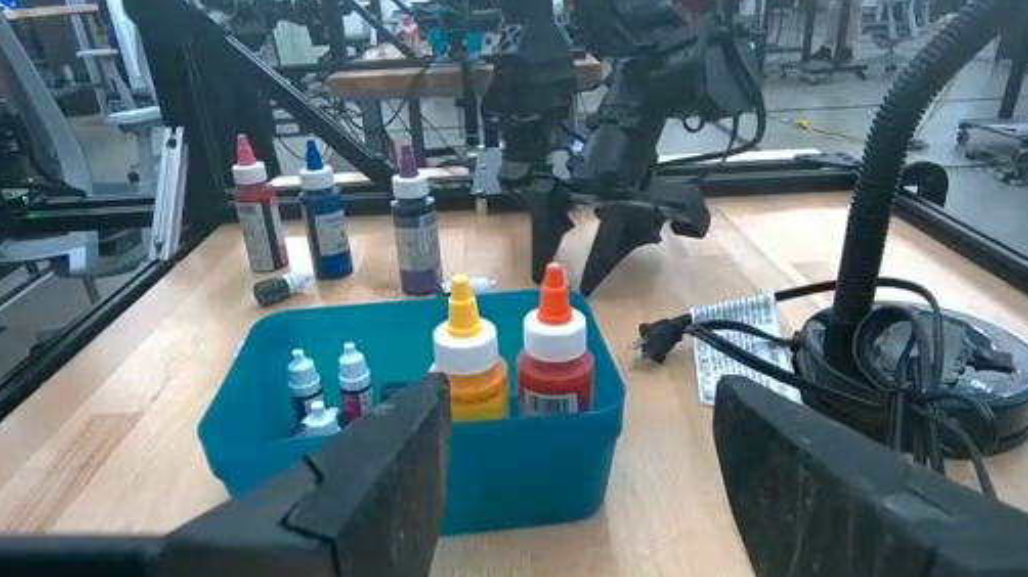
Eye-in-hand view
Tip to tip, the red-capped bottle at pixel (555, 361) measures about 6 centimetres.
The z-distance from the camera to the teal tray is 28 centimetres.
